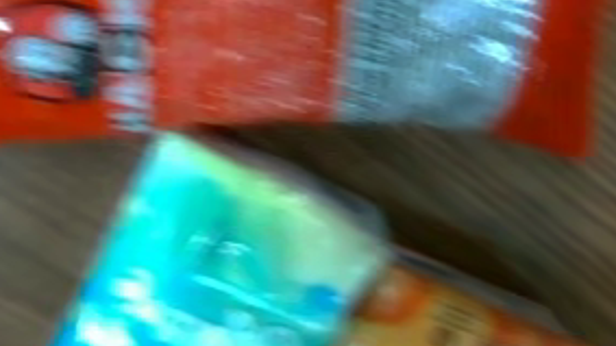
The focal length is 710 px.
I need to know: is the surface at (242, 292) over 81 millimetres from the camera?
[A] Yes
[B] No
Answer:
A
Camera distance of the surface at (223, 201)?
[A] 132 millimetres
[B] 192 millimetres
[C] 90 millimetres
Answer:
A
How do the surface at (366, 207) and the surface at (168, 194) compare, which is closer to the camera?
[A] the surface at (366, 207)
[B] the surface at (168, 194)
Answer:
B
Tell me the distance from the viewpoint to the surface at (318, 294).
[A] 66 millimetres
[B] 303 millimetres
[C] 141 millimetres
Answer:
C
What's the z-distance of the surface at (159, 310) from the camera?
[A] 133 millimetres
[B] 64 millimetres
Answer:
A
Quick check: how far is the surface at (159, 310) from the surface at (168, 194)?
[A] 23 millimetres
[B] 46 millimetres
Answer:
A
Please compute the straight-line distance between the surface at (318, 294) and the surface at (223, 201).
[A] 82 millimetres
[B] 57 millimetres
[C] 40 millimetres
[D] 28 millimetres
Answer:
D
Tell me how far it is between the surface at (242, 292) and the surface at (556, 192).
[A] 173 millimetres
[B] 81 millimetres
[C] 38 millimetres
Answer:
B
